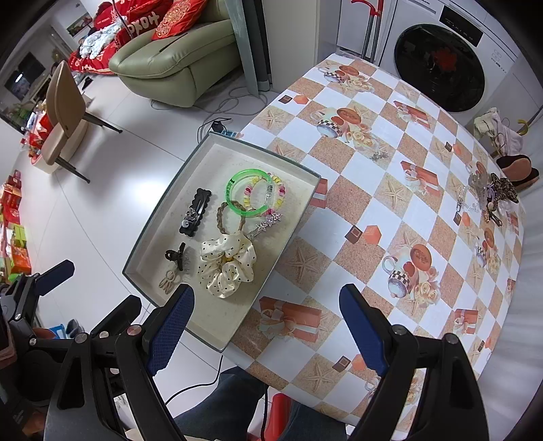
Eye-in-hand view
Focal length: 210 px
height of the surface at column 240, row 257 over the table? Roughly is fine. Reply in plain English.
It's 5 cm up.
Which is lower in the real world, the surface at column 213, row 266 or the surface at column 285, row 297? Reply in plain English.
The surface at column 285, row 297 is lower.
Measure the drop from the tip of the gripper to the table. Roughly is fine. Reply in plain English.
I'd estimate 18 cm.
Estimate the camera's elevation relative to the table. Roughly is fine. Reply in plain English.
It's 31 cm up.
